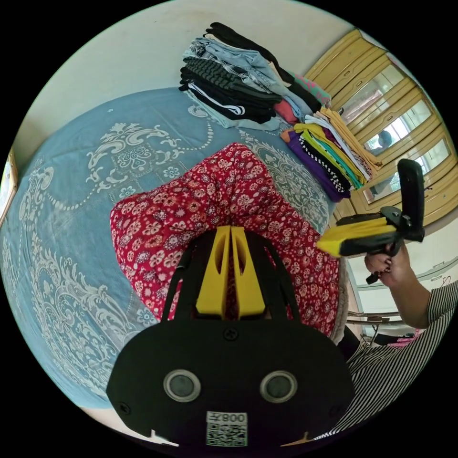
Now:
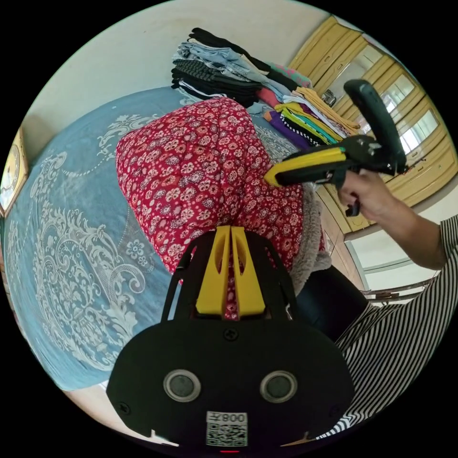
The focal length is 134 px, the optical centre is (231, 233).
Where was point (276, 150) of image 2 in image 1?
[294, 181]
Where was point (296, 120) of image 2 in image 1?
[317, 146]
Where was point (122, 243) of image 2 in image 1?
[131, 310]
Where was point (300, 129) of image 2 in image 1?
[319, 156]
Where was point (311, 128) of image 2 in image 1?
[331, 157]
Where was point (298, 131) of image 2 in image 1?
[317, 159]
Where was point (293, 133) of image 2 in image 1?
[311, 160]
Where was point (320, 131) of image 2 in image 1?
[340, 162]
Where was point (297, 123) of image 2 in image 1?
[317, 149]
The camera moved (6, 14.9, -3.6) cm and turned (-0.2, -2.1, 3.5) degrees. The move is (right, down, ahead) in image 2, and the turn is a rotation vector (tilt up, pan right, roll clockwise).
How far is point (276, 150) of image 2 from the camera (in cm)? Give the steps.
Match in image 1: (294, 181)
Lens distortion: too large to triangulate
Estimated depth ≈ 52.5 cm
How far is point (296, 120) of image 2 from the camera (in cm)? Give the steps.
Match in image 1: (317, 146)
Lens distortion: too large to triangulate
Estimated depth ≈ 50.9 cm
